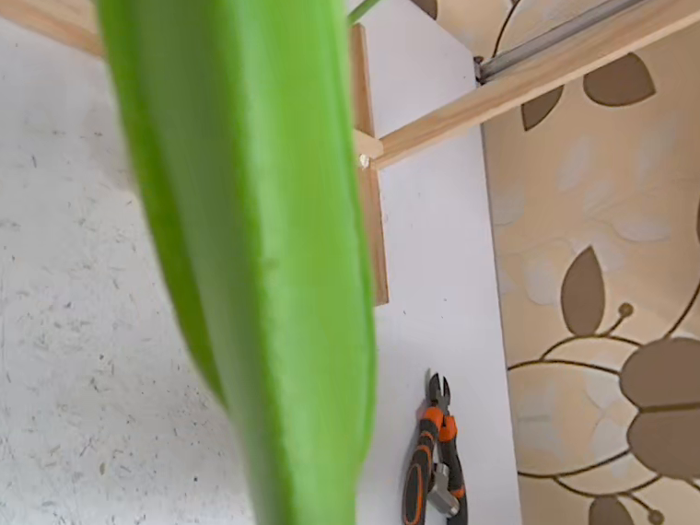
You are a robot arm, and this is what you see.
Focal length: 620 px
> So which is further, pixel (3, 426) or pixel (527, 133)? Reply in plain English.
Pixel (527, 133), I'd say.
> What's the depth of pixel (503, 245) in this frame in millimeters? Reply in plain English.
Pixel (503, 245) sits about 918 millimetres away.
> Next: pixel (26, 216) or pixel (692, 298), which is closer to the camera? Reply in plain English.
Pixel (26, 216) is closest.
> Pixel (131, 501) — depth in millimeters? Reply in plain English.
Close to 367 millimetres.
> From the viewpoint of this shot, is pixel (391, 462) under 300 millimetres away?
no
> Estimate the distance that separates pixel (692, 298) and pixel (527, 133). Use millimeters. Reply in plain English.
About 316 millimetres, straight-line.
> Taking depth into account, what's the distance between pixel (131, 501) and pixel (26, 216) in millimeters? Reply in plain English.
Straight line: 174 millimetres.
